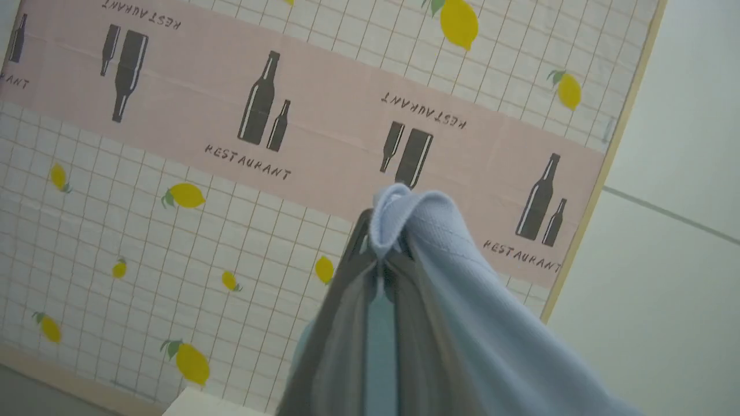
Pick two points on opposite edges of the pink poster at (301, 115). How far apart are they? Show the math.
Actual size ≈ 29.5 cm
Edge pixels: (274, 194), (324, 49)
Apparent size = √((324 − 274)² + (194 − 49)²) = 153 px
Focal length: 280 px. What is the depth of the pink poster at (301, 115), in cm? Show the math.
Distance = focal length × actual size ÷ apparent size = 280 × 29.5 ÷ 153 = 54.0 cm
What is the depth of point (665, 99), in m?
0.624
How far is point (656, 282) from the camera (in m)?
0.733
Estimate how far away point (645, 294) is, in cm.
73.9
